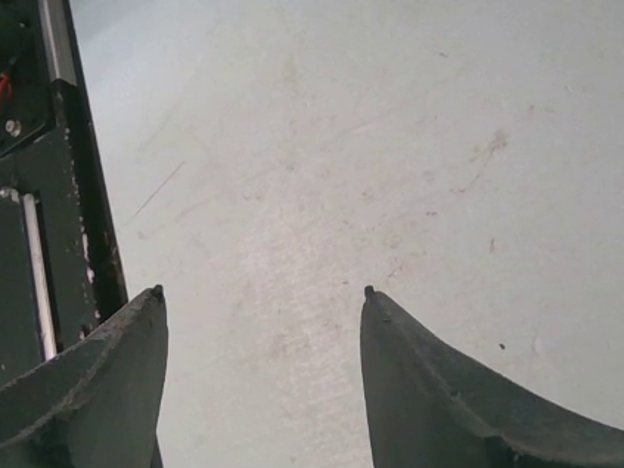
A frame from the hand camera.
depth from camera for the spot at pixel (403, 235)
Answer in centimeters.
36.4cm
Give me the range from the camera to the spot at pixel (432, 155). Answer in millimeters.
365mm
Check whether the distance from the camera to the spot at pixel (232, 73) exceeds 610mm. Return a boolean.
false
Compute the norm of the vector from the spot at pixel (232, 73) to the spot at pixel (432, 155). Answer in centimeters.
16.0cm
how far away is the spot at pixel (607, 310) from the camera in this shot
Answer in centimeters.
31.3cm
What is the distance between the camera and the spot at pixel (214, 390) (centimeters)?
40.2cm
